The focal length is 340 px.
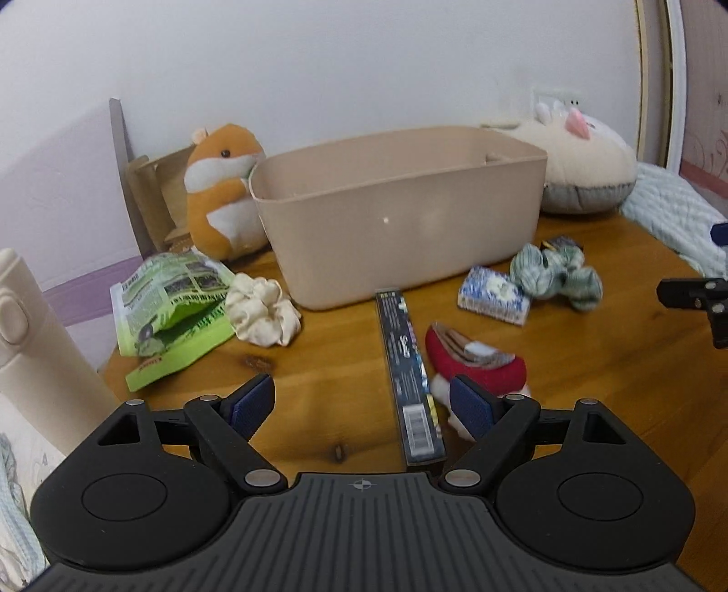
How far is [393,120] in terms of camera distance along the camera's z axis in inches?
21.53

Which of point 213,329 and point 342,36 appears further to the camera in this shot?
point 342,36

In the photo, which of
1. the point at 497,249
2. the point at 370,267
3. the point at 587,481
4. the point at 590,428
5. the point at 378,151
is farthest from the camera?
the point at 378,151

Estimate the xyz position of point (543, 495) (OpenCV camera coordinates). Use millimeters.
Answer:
(34, 38, 50)

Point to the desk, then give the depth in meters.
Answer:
[607,357], 0.224 meters

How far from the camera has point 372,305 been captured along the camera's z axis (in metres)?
0.32

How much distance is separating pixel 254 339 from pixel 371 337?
0.10m

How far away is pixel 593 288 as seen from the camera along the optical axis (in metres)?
0.24

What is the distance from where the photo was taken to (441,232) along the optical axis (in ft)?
0.94

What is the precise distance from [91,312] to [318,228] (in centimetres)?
58.0

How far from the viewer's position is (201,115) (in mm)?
478

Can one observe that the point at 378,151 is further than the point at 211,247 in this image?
Yes

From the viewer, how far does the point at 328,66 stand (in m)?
0.47

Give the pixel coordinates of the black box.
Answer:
[409, 369]

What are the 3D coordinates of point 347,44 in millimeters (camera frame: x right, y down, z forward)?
(-27, -426, 454)

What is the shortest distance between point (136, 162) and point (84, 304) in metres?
0.30

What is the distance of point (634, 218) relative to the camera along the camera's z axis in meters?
0.43

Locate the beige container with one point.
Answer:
(401, 223)

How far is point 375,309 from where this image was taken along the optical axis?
31.4 centimetres

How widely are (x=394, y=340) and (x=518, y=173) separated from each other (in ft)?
0.62
